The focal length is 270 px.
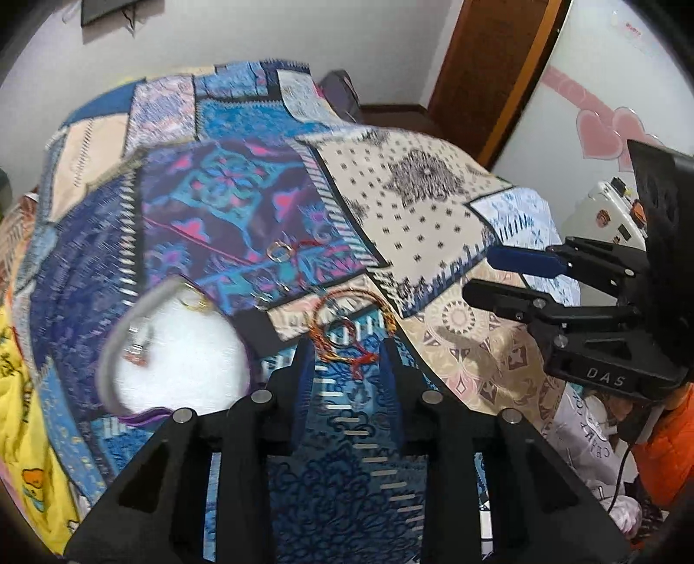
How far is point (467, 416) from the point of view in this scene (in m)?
0.064

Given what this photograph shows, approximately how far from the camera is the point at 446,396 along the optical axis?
0.074 m

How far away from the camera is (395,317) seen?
7.99 inches

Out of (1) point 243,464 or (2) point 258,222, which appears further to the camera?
(2) point 258,222

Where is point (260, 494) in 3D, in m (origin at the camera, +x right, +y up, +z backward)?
(-0.020, -0.050, -0.044)

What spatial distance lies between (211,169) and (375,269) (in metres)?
0.194

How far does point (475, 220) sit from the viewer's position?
22.7cm

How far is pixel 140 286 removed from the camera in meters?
0.164

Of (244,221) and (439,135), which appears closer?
(244,221)

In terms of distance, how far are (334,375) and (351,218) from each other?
0.159 meters

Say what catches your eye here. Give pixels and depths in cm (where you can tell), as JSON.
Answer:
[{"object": "white-lined box", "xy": [182, 347], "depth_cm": 13.0}, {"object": "braided bracelets", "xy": [354, 326]}, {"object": "bedspread", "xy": [417, 208], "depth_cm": 26.1}]

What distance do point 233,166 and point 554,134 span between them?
112.5 cm

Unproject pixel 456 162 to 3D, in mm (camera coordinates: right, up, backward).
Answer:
(151, 163, -327)

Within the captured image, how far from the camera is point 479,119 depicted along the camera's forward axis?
1477 millimetres

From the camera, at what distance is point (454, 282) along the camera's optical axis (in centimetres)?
21.5

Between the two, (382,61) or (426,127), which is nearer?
(382,61)

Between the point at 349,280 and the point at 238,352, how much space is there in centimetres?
11.0

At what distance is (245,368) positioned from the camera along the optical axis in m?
0.129
